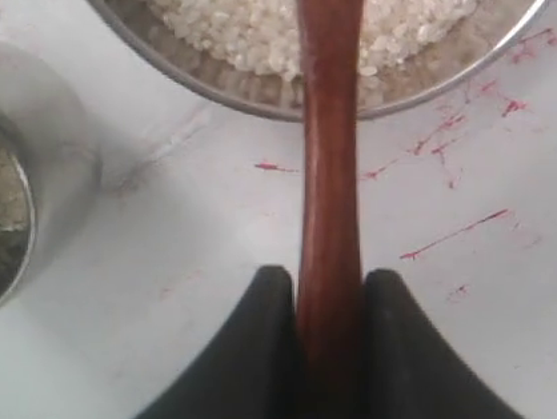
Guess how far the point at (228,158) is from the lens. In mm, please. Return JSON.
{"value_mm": 233}
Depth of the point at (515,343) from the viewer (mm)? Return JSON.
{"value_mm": 256}
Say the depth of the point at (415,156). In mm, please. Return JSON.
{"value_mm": 235}
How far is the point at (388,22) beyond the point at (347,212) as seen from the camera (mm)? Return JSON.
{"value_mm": 88}
